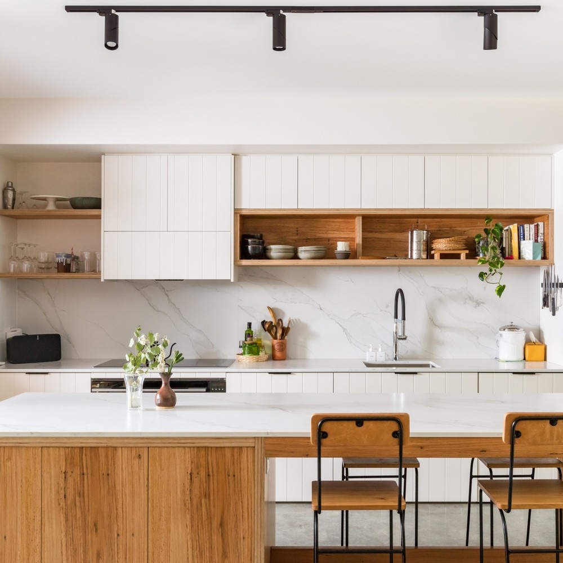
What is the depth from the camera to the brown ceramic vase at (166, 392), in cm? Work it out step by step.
Edge pixels: (165, 372), (165, 408)
Physical size across the view ~ 16.1 cm
Size in the image = 408 - 372 = 36 px
Focal length ~ 580 px
Depth = focal length * physical size / size in the image = 580 * 16.1 / 36 = 259.4 cm
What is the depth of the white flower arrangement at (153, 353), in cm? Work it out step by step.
Edge pixels: (125, 357), (183, 356)
Physical size across the view ~ 24.9 cm
Size in the image = sqrt((183 - 125)**2 + (357 - 356)**2) = 58 px
Depth = focal length * physical size / size in the image = 580 * 24.9 / 58 = 249.0 cm
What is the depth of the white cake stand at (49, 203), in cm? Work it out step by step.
Edge pixels: (31, 199), (69, 200)
Physical size across the view ~ 27.8 cm
Size in the image = sqrt((69 - 31)**2 + (200 - 199)**2) = 38 px
Depth = focal length * physical size / size in the image = 580 * 27.8 / 38 = 424.3 cm
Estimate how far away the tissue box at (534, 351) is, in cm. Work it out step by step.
Edge pixels: (523, 351), (545, 351)
Physical size across the view ~ 15.9 cm
Size in the image = 545 - 523 = 22 px
Depth = focal length * physical size / size in the image = 580 * 15.9 / 22 = 419.2 cm
